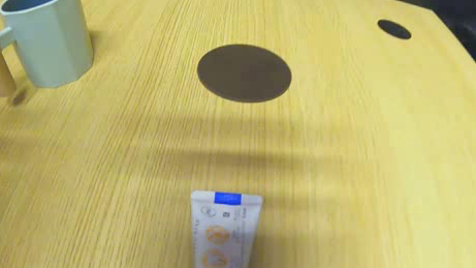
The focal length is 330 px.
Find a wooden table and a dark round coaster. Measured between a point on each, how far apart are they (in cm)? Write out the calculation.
Wooden table: pixel (393, 197), depth ~ 24.1 cm
Dark round coaster: pixel (244, 72), depth ~ 32.3 cm
Difference in the image plane ~ 17.8 cm
Depth difference = 32.3 - 24.1 = 8.2 cm
Total distance = sqrt(difference in the image plane**2 + depth difference**2) = sqrt(17.8**2 + 8.2**2) = 19.6 cm
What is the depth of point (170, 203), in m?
0.237
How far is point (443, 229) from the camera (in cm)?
22.3
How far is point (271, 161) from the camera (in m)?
0.260
